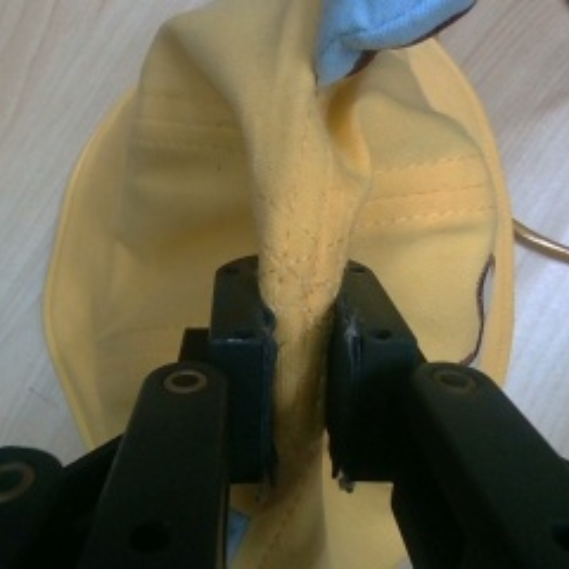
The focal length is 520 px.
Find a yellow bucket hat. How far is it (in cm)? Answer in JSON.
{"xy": [309, 183], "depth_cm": 9.0}
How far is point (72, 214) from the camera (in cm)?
21.5
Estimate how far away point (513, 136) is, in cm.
20.6
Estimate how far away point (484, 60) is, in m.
0.209
